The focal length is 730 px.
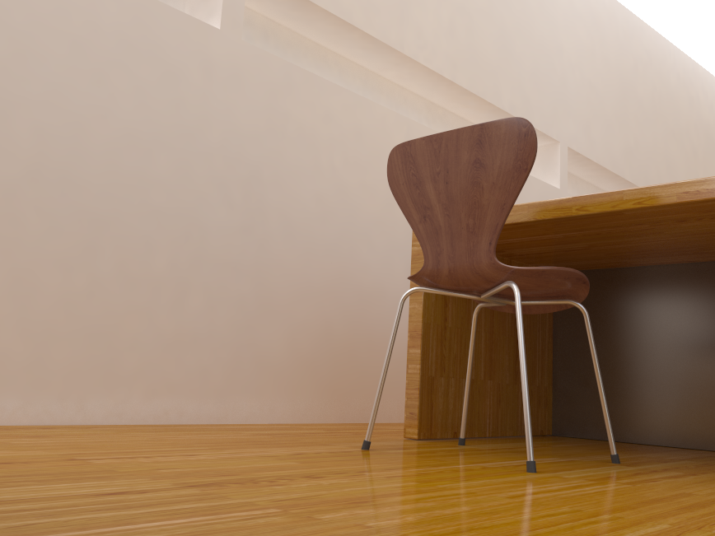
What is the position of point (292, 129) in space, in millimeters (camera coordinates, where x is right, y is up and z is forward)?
(-220, 470, 2477)

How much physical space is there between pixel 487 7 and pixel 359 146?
1229 millimetres

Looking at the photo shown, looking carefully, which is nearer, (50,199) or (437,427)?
(50,199)

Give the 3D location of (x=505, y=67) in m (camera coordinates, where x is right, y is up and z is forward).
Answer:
(0.72, 0.98, 3.53)

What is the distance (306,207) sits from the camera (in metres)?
2.50

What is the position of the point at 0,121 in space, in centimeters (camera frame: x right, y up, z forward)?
(-87, 36, 178)

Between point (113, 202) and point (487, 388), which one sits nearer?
point (113, 202)

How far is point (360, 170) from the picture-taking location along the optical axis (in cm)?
271

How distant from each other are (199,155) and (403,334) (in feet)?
3.57

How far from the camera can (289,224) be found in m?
2.44

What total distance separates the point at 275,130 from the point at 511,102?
1.57 m

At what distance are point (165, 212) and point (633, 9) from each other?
167 inches

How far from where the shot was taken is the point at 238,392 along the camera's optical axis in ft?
7.36

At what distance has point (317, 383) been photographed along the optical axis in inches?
97.9

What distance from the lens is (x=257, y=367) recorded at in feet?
7.55

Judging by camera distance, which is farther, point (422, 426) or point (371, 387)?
point (371, 387)

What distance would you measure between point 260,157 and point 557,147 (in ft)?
6.84

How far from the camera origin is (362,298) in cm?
267

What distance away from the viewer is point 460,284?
1575 mm

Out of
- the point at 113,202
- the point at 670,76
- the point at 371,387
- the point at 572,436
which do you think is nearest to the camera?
the point at 113,202

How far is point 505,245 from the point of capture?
213 centimetres

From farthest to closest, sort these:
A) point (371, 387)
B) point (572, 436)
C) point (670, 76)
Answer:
point (670, 76)
point (371, 387)
point (572, 436)

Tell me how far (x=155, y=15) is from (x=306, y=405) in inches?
51.2
